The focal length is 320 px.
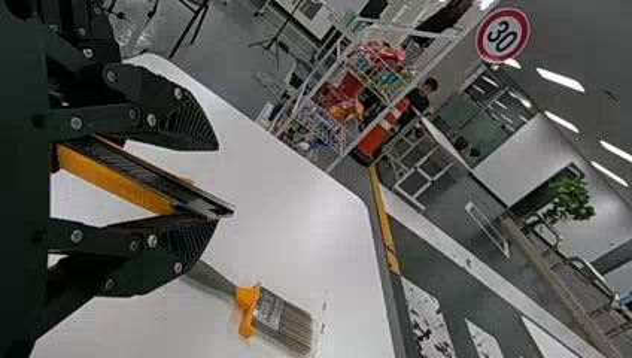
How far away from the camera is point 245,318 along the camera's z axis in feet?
1.17

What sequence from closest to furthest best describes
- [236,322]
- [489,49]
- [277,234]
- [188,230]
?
1. [188,230]
2. [236,322]
3. [277,234]
4. [489,49]

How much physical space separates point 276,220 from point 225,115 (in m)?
0.27

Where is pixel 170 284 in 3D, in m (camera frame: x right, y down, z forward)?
(-0.156, 0.111, 0.335)

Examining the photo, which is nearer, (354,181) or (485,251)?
(354,181)

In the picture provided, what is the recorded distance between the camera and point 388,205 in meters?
3.24

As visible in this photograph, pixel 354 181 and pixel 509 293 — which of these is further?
pixel 509 293

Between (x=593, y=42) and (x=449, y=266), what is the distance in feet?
11.25

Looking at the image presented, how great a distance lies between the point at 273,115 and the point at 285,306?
204.4cm

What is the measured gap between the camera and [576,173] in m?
6.61

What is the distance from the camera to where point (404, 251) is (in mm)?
2681

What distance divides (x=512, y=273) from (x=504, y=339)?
222.7cm

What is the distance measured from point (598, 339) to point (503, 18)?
5.17 m

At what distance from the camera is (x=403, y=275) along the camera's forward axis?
92.67 inches

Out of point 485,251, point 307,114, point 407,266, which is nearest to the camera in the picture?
point 307,114

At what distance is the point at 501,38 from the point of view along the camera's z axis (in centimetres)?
277.9

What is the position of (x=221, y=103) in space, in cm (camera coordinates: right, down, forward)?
(-21.6, -16.0, 70.1)

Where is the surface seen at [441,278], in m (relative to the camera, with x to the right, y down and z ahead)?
(1.051, 0.876, 2.806)

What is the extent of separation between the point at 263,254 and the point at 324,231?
17.4 cm

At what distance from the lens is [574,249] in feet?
23.46

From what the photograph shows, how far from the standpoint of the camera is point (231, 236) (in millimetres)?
442

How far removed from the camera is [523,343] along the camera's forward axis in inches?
116.80

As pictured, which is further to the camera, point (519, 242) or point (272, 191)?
point (519, 242)
